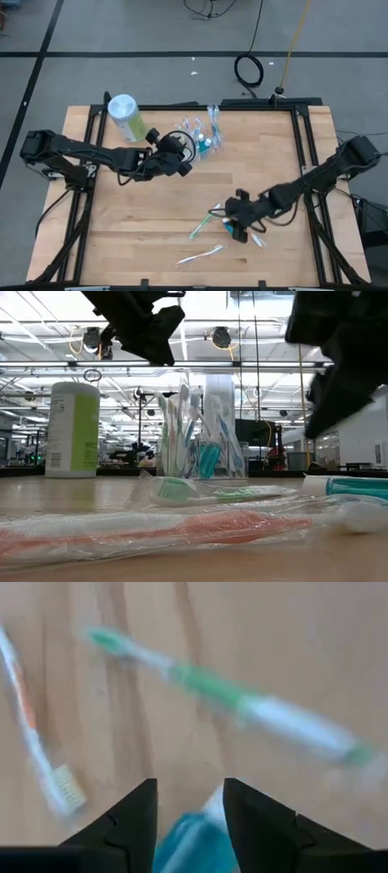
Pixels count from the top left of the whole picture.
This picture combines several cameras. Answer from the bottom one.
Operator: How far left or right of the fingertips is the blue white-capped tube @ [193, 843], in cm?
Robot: right by 0.5 cm
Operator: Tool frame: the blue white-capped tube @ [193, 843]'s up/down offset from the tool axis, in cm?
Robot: down by 4.5 cm
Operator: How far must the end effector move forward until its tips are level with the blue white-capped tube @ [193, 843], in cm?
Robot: 2.2 cm
